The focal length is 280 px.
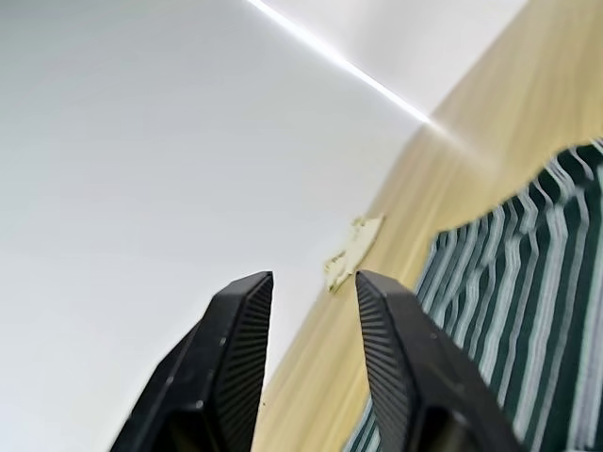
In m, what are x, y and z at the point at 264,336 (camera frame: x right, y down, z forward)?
(-0.012, 0.027, 0.082)

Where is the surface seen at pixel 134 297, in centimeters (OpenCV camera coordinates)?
(-34.9, 10.7, 58.1)

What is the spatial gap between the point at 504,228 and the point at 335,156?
60.3cm

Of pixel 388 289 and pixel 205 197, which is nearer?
pixel 388 289

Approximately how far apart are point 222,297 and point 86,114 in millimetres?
826

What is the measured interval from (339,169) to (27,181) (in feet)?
2.342

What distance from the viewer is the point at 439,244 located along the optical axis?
36.0cm

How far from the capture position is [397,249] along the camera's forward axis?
0.491 m

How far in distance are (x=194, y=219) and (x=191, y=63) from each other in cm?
44.3

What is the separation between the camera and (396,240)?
21.10 inches

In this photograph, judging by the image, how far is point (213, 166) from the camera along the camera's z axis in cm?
69.7

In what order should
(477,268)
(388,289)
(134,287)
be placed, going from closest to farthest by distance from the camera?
(388,289) < (477,268) < (134,287)

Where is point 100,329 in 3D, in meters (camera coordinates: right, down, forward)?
(-0.397, 0.163, 0.551)

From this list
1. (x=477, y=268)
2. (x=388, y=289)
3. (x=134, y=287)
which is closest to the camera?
(x=388, y=289)

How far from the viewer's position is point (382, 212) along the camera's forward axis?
73.1 cm

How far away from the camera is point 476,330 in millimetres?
223

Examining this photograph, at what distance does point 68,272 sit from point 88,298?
65 mm

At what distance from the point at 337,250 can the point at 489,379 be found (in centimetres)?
56.6

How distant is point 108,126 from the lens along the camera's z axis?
0.664 metres

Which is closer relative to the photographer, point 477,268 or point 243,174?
point 477,268

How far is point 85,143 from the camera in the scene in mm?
641

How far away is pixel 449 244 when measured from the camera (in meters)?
0.338
